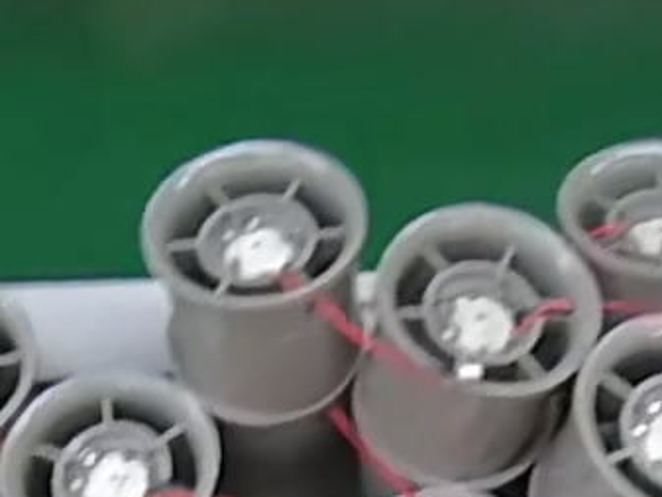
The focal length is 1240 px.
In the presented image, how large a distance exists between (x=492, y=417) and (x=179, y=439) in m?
0.087

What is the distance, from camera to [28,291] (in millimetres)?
360

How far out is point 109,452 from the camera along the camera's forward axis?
0.346 meters

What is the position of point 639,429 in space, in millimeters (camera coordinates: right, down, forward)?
(75, 44, 298)

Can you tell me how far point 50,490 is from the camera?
0.336 metres

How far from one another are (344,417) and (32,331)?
0.309ft

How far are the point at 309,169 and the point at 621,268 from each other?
86 millimetres

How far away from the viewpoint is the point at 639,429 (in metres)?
0.298

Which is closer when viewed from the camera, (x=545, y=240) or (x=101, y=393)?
(x=545, y=240)

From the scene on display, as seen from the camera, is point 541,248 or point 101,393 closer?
point 541,248

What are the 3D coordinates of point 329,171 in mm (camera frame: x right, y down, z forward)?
(0, -20, 328)

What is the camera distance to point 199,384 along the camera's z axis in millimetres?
342

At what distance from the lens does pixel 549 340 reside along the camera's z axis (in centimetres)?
31.6

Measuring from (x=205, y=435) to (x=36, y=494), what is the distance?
0.047m

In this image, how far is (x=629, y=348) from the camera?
0.292 metres

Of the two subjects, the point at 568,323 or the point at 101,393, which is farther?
the point at 101,393

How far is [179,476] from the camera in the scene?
339 millimetres

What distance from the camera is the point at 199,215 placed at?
330mm

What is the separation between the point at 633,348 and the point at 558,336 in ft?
0.091

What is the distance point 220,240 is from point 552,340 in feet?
0.299

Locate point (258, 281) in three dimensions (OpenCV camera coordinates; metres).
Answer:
(-0.018, 0.009, 0.317)
